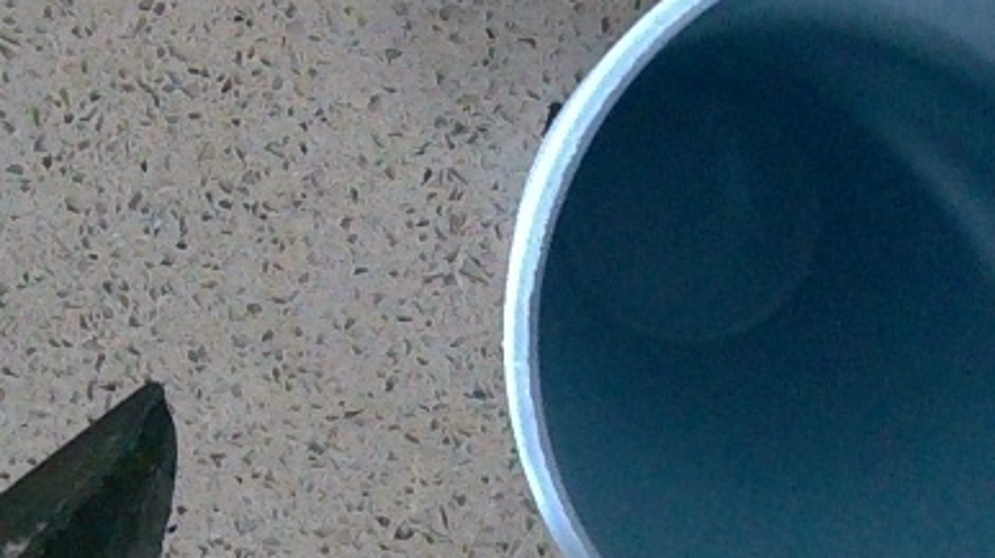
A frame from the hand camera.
**Question:** What forward distance along the gripper's pointing direction separates the fingertips from the cup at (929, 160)?
**Answer:** 6.2 cm

**Question:** Would you say the cup is left or right of the gripper?
**Answer:** right

